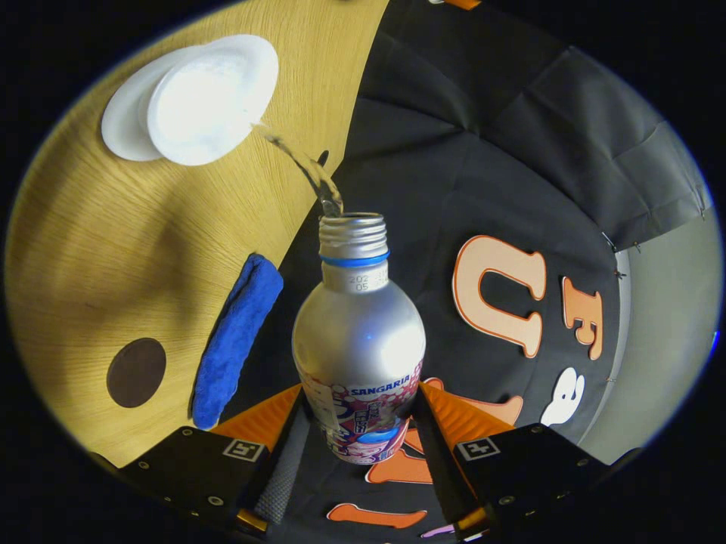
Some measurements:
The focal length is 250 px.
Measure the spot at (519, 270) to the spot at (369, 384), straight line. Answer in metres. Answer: approx. 0.536 m
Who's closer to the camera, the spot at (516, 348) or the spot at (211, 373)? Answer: the spot at (211, 373)
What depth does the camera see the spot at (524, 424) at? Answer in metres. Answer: approx. 0.368 m
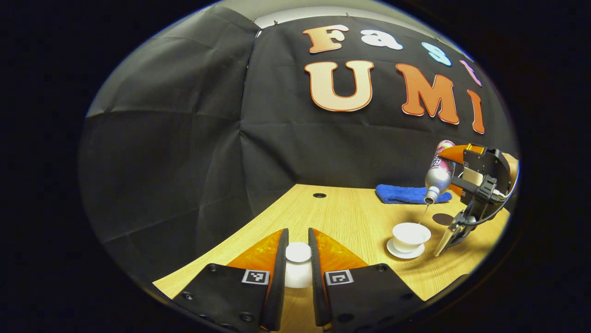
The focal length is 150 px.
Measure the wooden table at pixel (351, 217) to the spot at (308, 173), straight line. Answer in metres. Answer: approx. 0.351 m
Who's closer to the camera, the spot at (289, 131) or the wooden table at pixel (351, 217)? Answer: the wooden table at pixel (351, 217)
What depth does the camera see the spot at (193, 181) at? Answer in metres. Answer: approx. 0.402 m
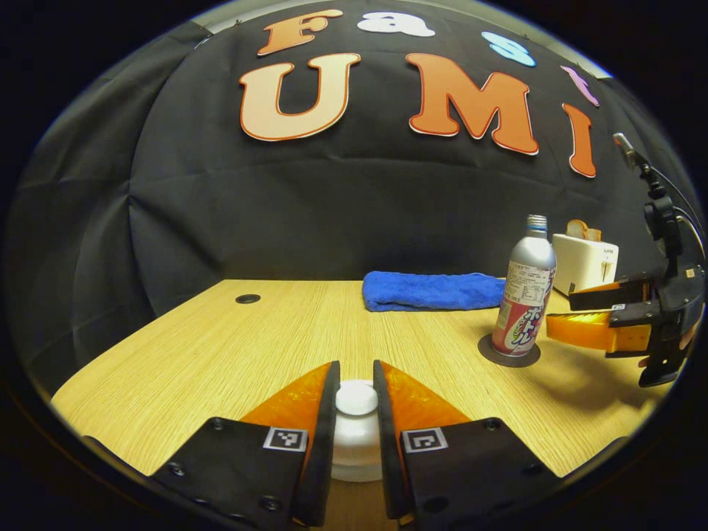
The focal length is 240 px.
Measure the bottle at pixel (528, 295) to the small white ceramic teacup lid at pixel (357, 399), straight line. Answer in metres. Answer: approx. 0.229 m
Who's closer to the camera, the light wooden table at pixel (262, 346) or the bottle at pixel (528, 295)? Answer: the bottle
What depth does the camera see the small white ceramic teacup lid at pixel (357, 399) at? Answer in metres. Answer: approx. 0.098 m
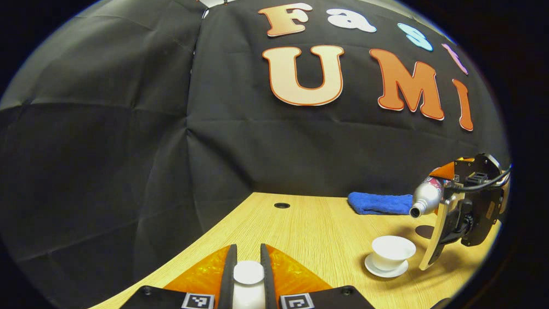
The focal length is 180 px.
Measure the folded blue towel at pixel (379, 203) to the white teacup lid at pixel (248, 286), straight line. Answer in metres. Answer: approx. 0.590 m
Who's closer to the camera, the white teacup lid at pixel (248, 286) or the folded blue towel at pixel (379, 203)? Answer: the white teacup lid
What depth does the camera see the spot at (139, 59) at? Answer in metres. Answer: approx. 0.330 m
